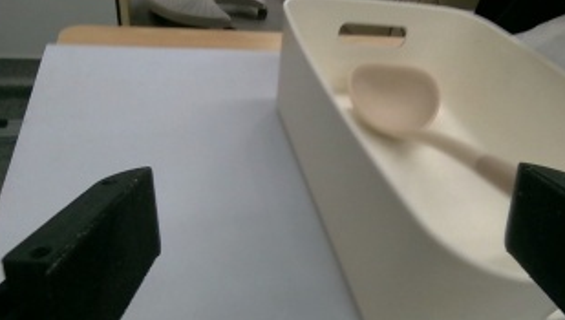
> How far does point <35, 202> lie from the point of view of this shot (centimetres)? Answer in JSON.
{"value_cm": 24.8}
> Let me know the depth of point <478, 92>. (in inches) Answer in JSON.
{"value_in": 14.4}
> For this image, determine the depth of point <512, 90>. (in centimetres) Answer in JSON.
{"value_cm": 33.2}
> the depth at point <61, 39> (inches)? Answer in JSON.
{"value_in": 17.5}
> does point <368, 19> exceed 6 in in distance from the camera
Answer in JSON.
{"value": true}
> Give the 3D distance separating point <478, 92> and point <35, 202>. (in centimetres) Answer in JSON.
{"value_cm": 36.8}
